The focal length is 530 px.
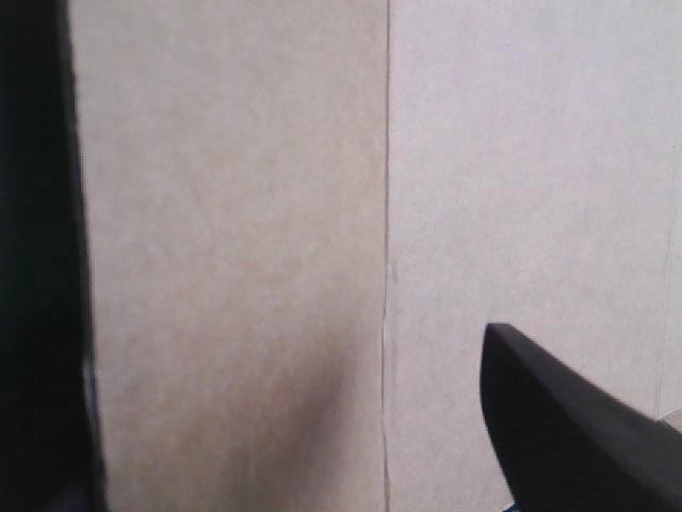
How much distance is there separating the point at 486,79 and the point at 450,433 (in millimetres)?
124

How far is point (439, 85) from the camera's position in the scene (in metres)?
0.164

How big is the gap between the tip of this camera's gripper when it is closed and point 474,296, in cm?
8.3

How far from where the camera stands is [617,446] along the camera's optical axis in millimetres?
71

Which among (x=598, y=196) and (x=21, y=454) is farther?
(x=598, y=196)

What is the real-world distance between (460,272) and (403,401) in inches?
1.87

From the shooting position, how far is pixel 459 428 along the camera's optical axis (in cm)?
19.3

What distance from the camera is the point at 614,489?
0.218 ft

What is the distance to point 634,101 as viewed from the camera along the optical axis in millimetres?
228

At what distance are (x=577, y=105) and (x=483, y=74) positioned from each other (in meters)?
0.055

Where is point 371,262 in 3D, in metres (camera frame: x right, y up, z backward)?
(0.009, -0.009, -0.145)

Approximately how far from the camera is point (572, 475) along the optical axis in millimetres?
78

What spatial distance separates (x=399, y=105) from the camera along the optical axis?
0.156m

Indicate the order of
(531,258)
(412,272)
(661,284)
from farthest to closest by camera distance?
(661,284), (531,258), (412,272)

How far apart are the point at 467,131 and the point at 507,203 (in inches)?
1.33

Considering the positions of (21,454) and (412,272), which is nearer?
(21,454)

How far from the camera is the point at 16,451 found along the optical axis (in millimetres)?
75

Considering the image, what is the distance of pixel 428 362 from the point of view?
0.179 metres

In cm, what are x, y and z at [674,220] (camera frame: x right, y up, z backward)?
(16.7, 0.5, -26.4)

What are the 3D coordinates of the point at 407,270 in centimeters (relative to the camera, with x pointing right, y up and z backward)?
(2.2, -1.3, -16.7)

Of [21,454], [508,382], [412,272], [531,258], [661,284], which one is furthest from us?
[661,284]

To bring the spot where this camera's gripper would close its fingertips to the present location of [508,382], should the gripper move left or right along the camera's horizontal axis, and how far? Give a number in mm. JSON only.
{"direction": "right", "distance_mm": 31}

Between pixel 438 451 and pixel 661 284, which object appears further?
pixel 661 284

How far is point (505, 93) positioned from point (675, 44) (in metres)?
0.118

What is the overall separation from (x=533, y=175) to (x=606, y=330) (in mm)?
94

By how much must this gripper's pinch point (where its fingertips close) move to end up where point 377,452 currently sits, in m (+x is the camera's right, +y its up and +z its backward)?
(0.011, -0.039, -0.049)

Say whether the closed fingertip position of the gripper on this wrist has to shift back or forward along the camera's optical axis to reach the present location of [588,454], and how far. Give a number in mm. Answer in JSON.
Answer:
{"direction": "back", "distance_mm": 47}
